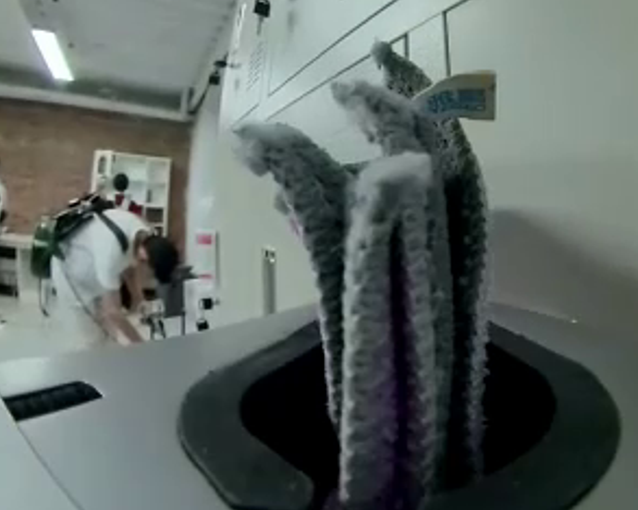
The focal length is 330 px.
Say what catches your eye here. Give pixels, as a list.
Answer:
- cloth (390, 304)

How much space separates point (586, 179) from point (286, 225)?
10.44 inches

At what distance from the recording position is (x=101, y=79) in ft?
12.752

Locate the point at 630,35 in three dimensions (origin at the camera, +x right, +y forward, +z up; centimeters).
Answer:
(10.0, 5.9, 6.4)

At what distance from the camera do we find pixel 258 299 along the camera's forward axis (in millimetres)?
411

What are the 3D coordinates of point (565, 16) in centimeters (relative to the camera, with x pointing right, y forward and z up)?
(9.0, 7.7, 8.3)

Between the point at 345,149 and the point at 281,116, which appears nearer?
the point at 345,149

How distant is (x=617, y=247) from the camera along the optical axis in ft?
0.267

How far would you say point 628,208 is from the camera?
7.6 centimetres

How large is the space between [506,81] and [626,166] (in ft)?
0.198

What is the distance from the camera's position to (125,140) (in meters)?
4.150

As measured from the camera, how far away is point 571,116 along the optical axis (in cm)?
8.6

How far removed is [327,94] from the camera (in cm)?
24.0

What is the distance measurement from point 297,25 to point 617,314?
1.203 ft

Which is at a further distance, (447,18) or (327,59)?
(327,59)

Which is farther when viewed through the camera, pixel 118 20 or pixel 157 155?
pixel 157 155

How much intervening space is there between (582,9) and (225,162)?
1.872 feet

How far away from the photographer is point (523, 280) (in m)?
0.115
